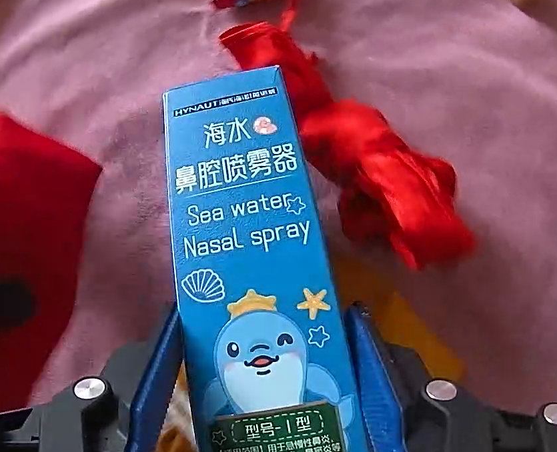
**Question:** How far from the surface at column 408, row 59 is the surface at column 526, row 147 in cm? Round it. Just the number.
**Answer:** 8

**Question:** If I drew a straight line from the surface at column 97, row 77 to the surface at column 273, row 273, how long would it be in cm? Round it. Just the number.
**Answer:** 19

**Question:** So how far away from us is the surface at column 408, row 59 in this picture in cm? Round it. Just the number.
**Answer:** 20

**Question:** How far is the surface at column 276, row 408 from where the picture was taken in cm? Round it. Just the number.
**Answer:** 10

